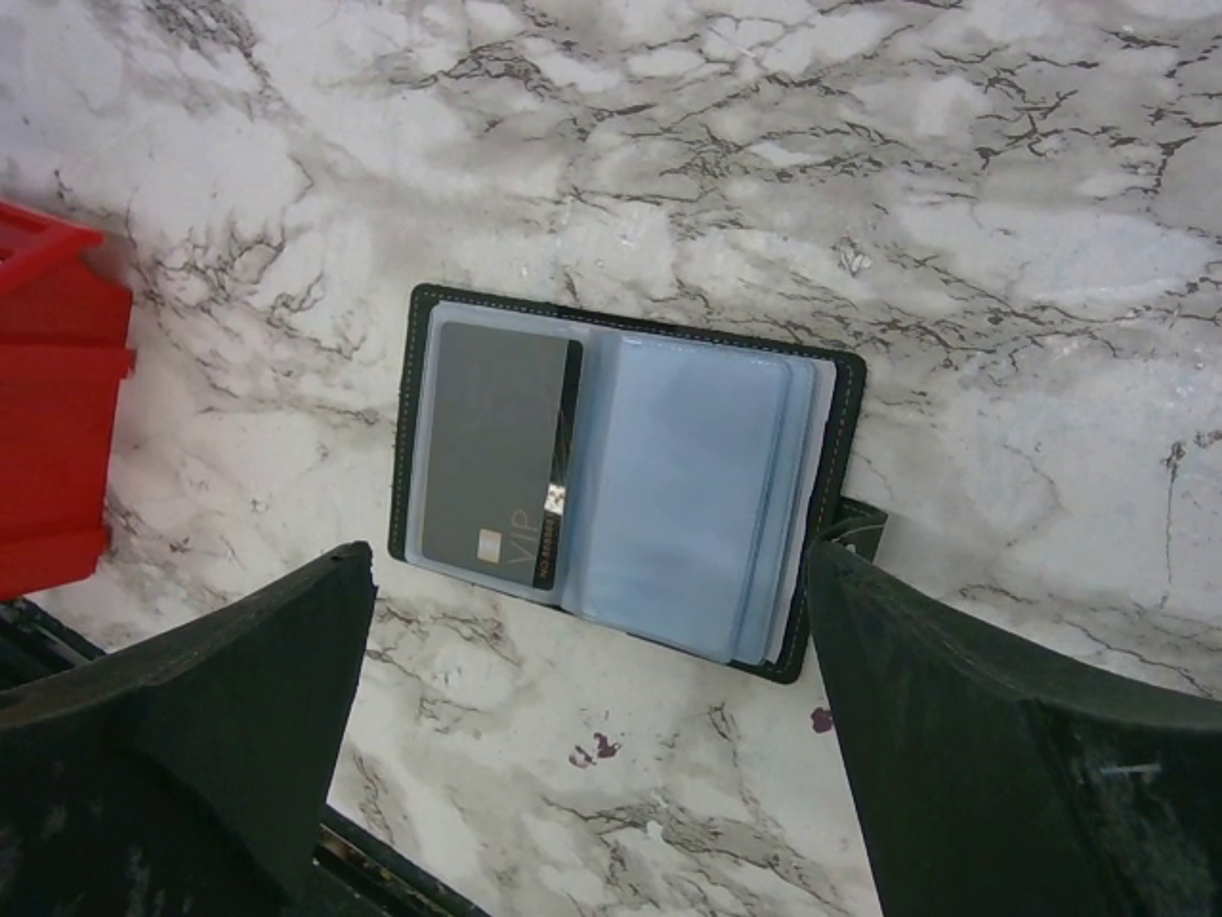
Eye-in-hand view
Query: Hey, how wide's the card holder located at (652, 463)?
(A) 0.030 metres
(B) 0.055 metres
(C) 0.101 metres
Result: C
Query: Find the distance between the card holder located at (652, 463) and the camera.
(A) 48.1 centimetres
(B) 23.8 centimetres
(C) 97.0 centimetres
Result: B
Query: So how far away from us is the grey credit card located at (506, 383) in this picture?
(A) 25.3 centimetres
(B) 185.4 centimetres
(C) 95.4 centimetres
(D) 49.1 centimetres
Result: A
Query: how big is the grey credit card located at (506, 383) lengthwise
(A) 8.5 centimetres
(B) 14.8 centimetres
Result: A
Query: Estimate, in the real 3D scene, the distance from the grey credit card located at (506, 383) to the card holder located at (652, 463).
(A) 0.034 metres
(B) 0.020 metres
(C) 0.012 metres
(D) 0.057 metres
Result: D
